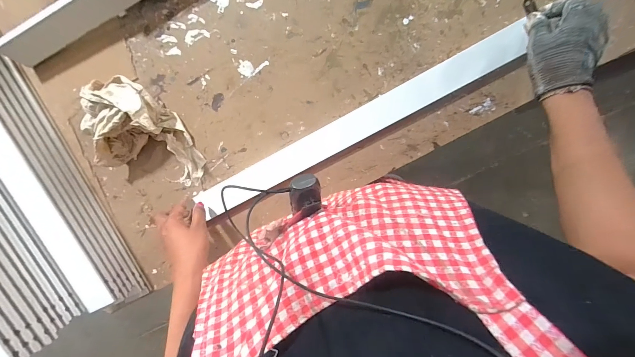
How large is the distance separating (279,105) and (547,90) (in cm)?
39.1

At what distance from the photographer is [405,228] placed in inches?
7.74

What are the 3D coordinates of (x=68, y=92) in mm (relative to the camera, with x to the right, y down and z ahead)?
(-475, -165, 523)

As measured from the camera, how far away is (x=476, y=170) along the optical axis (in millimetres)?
1369

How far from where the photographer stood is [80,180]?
0.523m

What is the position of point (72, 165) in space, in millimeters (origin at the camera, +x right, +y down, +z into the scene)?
(-466, -24, 521)

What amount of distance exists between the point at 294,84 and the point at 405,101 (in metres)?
0.196

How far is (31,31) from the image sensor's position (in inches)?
18.26

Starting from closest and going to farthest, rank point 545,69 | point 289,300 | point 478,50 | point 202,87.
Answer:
point 289,300 → point 545,69 → point 478,50 → point 202,87

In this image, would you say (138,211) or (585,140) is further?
(138,211)

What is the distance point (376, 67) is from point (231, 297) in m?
0.429

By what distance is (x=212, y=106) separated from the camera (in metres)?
0.510

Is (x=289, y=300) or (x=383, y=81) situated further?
(x=383, y=81)

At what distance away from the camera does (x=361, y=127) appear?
0.478 meters

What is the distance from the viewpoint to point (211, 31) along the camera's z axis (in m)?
0.492

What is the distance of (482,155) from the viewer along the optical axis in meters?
1.346

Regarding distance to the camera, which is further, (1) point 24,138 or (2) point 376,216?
(1) point 24,138

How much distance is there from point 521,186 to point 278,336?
1.565 metres

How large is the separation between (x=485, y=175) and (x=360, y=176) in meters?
1.334

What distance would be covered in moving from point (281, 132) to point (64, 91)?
42.5 cm

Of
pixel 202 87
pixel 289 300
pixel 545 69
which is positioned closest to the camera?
pixel 289 300

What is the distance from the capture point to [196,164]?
0.518 meters

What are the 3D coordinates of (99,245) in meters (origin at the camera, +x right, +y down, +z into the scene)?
(-0.402, 0.123, 0.506)
